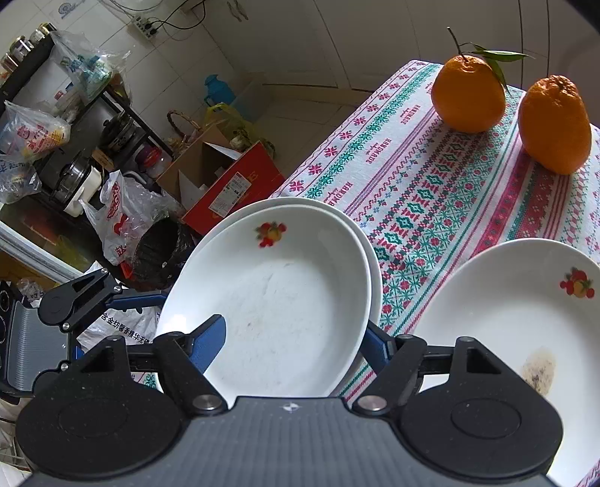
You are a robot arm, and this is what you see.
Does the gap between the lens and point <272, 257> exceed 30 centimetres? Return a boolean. False
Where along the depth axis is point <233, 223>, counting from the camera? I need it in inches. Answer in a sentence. The camera is separated from point <233, 223> by 8.7 inches.
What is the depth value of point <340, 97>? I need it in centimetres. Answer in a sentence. From where the picture was taken, point <340, 97> is about 117.9 centimetres away.
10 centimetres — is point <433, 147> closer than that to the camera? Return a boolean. False
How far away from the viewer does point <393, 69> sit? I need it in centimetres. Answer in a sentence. Looking through the camera, point <393, 69> is about 84.0 centimetres away.
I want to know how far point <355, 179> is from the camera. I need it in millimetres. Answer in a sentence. From the lens, point <355, 179> is about 256 millimetres away.
